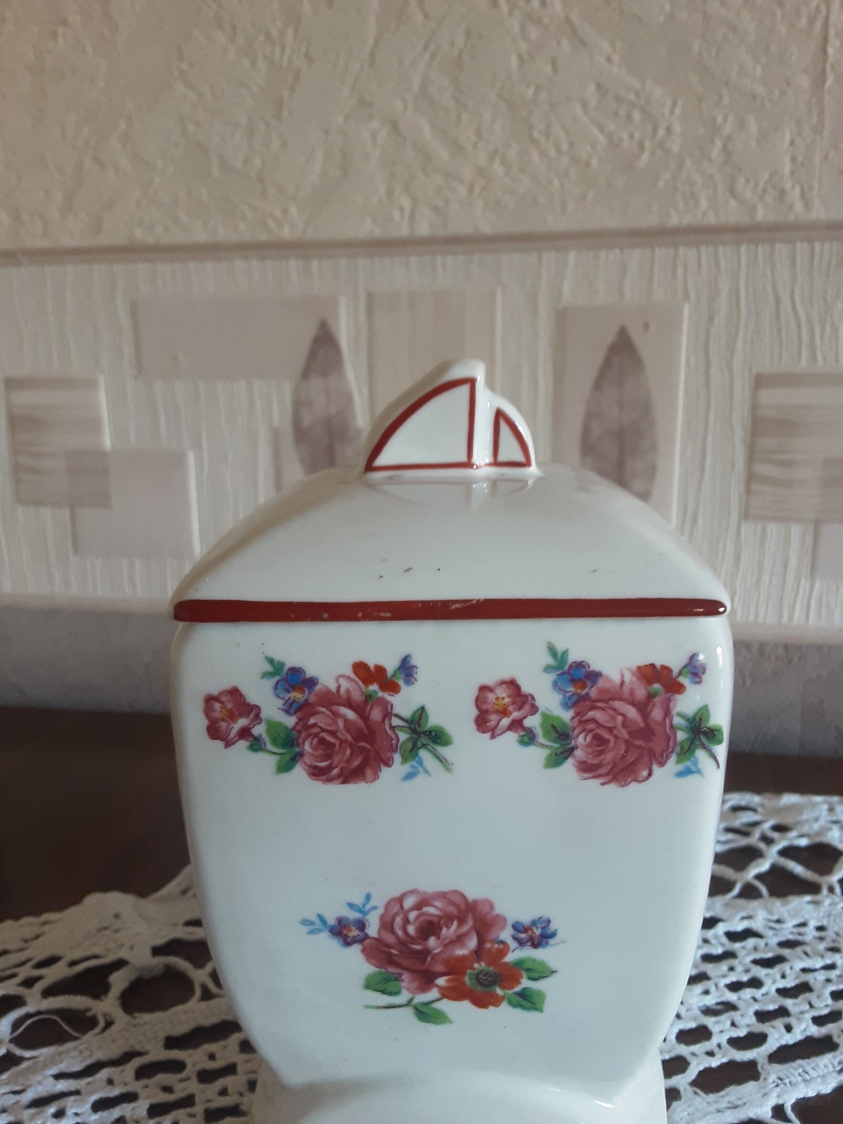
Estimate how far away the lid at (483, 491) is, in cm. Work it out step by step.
Endpoints: (171, 599), (724, 592)
Physical size ≈ 13.9 cm
Apparent size = √((724 − 171)² + (599 − 592)²) = 553 px
Focal length ≈ 910 px
Distance from the camera = focal length × physical size ÷ apparent size = 910 × 13.9 ÷ 553 = 22.9 cm
